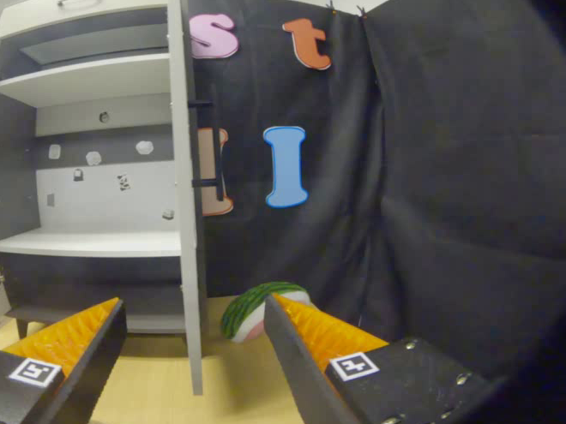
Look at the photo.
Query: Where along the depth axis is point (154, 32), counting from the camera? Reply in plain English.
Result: 53.4 cm.
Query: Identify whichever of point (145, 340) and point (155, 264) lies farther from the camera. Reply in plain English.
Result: Point (155, 264) is further away.
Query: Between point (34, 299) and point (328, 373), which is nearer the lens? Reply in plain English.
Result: Going with point (328, 373).
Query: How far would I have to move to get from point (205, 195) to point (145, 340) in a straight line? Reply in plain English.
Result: 53.9 cm or so.
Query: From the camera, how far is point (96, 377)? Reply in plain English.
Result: Roughly 7.6 cm from the viewpoint.
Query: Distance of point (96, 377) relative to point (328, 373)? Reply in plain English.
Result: Roughly 9.3 cm in a straight line.
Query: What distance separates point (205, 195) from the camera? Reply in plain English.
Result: Roughly 85.4 cm.
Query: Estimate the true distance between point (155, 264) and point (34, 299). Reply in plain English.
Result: roughly 41.4 cm
